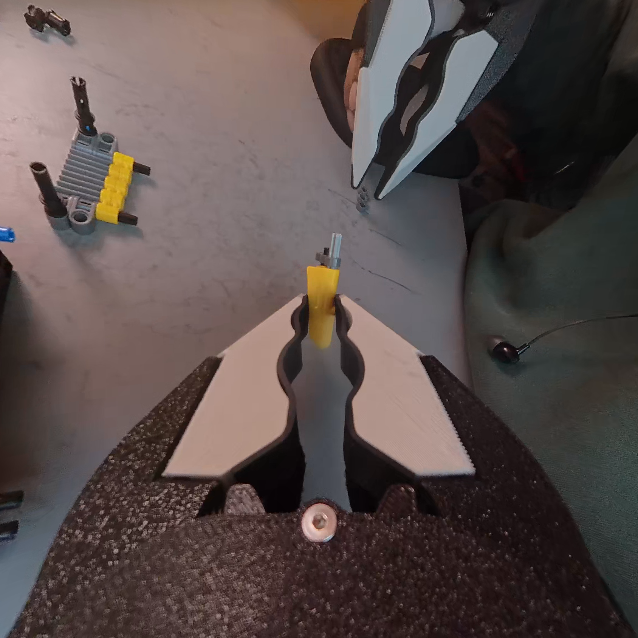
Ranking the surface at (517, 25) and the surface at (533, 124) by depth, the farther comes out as the surface at (533, 124).
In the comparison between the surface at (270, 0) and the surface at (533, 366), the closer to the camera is the surface at (533, 366).
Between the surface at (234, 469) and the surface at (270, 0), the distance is 0.381 metres.
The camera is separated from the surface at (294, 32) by 0.279 metres.
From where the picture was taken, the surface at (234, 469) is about 0.063 metres away.
